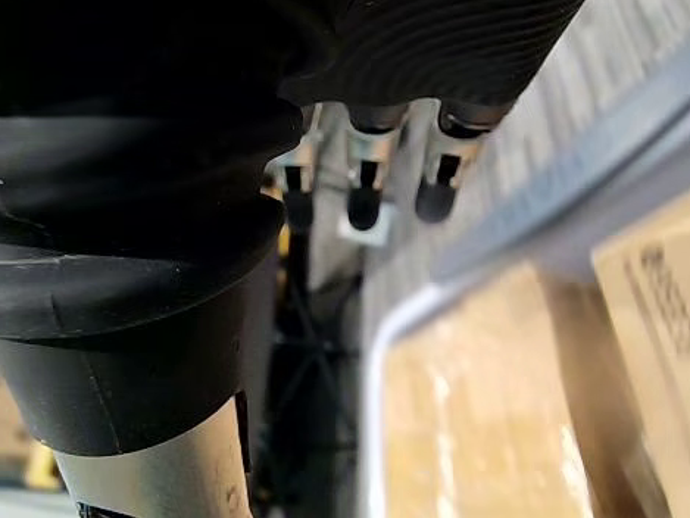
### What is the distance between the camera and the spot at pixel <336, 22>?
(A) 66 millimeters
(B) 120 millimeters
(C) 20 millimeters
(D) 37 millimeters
(A)

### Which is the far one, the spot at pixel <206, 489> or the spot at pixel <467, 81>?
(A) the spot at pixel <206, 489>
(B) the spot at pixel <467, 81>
(B)

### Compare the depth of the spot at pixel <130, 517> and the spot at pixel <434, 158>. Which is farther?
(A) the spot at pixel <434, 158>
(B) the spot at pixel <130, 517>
(A)

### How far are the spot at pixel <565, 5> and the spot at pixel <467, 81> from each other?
20 millimeters

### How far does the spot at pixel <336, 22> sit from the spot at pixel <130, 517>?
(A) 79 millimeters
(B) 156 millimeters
(A)

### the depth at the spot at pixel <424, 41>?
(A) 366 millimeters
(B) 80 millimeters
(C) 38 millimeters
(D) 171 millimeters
(B)

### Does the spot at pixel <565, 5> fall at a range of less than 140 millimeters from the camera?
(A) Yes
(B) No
(A)

